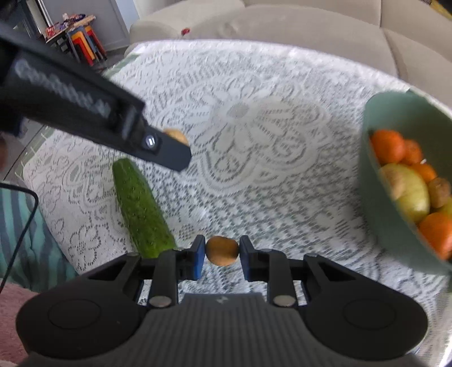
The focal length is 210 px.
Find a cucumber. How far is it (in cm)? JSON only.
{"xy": [151, 236], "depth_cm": 17.0}
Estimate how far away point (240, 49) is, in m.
0.423
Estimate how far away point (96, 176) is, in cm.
27.7
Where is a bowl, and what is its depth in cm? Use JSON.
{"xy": [382, 217], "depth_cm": 12.5}
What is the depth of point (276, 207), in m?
0.205
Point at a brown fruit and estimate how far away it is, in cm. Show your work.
Pixel: (222, 250)
Endpoints: (222, 236), (222, 266)
Size in pixels = 266 - 236 = 30 px
Real size: about 2.1 cm
Depth = focal length * real size / size in pixels = 210 * 2.1 / 30 = 14.7 cm
